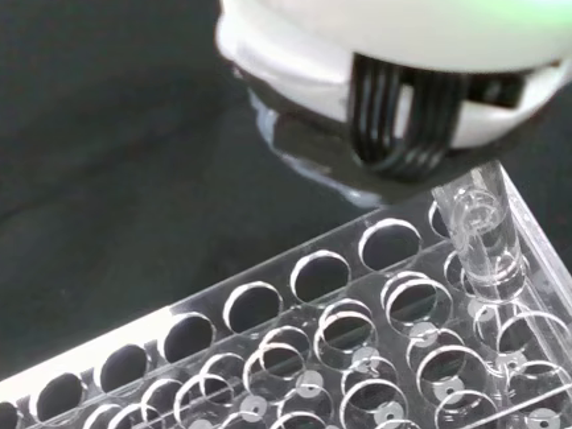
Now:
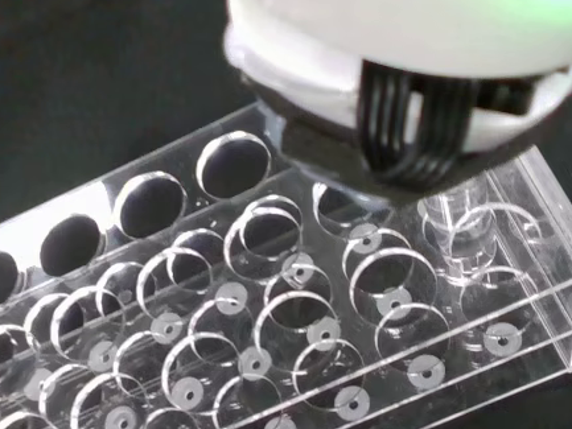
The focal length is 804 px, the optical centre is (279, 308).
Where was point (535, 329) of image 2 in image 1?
[570, 413]
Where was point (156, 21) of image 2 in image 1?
[235, 146]
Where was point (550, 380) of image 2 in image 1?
out of view
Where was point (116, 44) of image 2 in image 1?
[201, 164]
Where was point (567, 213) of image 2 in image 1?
out of view
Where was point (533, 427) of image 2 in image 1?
out of view
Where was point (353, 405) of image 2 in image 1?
out of view
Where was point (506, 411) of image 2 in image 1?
out of view
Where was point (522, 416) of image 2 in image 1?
out of view
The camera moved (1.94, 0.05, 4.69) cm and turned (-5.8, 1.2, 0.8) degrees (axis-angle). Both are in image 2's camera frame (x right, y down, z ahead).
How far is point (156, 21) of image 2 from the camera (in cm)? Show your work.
Same point in image 1: (235, 146)
Lens distortion: small
Corrected for the turn = (235, 146) rotated by (5.8, -1.2, -0.8) degrees = (214, 60)
Disparity in x = 214 - 156 = 58 px
Pixels from centre = 214 - 279 = -65 px
Depth = (focal length * move right - pixels from centre * move ahead) / disparity = (804 * 1.94 - (-65) * 4.69) / 58 = (1559.76 - (-304.85)) / 58 = 1864.61 / 58 = 32.1 cm
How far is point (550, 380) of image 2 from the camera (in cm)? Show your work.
Same point in image 1: out of view, so can't triangulate
Depth ≈ 23.4 cm
